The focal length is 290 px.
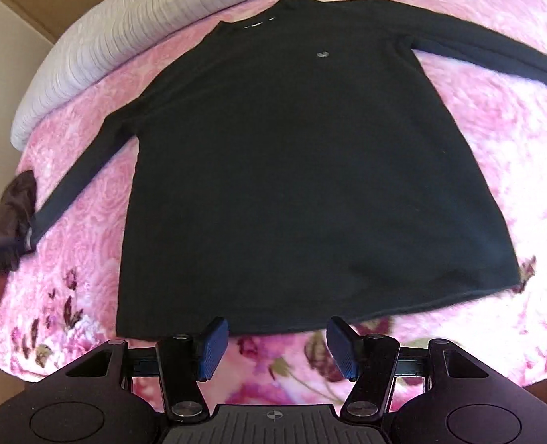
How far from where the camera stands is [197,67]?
55.8 cm

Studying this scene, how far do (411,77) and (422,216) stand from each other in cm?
23.7

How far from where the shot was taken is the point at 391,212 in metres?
0.323

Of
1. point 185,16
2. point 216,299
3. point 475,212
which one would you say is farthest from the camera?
point 185,16

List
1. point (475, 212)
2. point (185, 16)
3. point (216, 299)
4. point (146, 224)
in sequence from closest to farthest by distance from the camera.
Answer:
point (475, 212), point (216, 299), point (146, 224), point (185, 16)

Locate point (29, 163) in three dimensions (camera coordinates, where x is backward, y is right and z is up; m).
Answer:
(-0.785, -0.891, 0.244)

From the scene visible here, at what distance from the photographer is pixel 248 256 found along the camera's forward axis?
0.368 meters

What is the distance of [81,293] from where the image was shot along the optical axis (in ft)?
1.478

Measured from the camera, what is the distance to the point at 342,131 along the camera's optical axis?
0.386 m

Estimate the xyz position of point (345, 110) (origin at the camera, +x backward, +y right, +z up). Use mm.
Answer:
(-397, 104, 164)

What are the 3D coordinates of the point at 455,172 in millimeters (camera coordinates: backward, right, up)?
(-312, 226, 67)

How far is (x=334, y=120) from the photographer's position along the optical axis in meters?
0.397

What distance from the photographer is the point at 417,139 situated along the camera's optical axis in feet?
1.131

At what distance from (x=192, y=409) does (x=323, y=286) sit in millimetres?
280

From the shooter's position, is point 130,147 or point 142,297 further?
point 130,147

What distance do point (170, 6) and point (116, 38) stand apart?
196 mm

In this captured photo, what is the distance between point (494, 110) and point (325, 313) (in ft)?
1.270

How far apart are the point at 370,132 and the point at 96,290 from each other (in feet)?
1.677

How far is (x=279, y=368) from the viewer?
306mm

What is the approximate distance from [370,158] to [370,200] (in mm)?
60

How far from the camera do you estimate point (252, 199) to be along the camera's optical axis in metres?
0.396

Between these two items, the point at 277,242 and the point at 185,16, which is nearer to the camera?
the point at 277,242

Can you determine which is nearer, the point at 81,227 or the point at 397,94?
the point at 397,94
